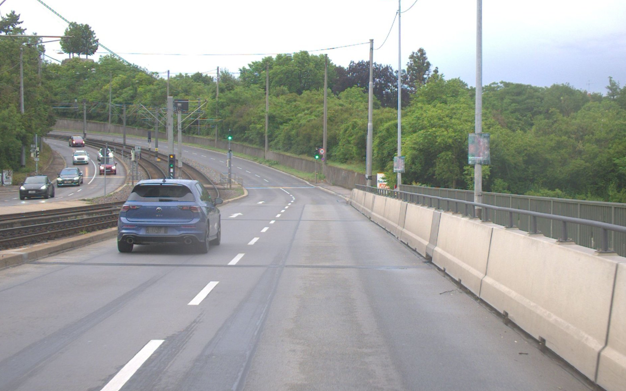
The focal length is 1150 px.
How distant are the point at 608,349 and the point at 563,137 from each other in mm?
65954

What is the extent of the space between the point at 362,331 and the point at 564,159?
201 feet

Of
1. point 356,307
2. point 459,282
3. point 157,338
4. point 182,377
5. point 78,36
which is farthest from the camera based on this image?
point 78,36

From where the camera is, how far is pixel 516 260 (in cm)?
1301

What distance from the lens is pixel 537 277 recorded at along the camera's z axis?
1166 centimetres

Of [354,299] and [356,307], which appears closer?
[356,307]

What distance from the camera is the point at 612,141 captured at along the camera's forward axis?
76.4 m

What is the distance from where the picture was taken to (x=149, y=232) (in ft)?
68.6

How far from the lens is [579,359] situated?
9.11 metres

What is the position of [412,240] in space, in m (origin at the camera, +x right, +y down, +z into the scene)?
(2.34, 1.06, 27.14)

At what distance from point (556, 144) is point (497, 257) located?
5860cm

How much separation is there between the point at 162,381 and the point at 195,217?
1274cm

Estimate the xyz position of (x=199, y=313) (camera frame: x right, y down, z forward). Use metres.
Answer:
(-1.29, 1.33, 13.02)

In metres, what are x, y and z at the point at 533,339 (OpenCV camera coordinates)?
(2.17, 1.41, 11.30)

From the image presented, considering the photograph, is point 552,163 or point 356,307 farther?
point 552,163

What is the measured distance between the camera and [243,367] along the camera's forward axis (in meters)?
9.34

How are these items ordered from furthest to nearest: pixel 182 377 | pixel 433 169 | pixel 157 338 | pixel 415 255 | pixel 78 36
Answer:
pixel 433 169 > pixel 78 36 > pixel 415 255 > pixel 157 338 > pixel 182 377

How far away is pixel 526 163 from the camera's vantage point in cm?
6852

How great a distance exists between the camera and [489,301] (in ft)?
46.8

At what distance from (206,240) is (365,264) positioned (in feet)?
10.0

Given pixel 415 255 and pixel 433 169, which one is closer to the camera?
pixel 415 255

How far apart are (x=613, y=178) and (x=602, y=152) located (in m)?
3.40

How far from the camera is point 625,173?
71837mm
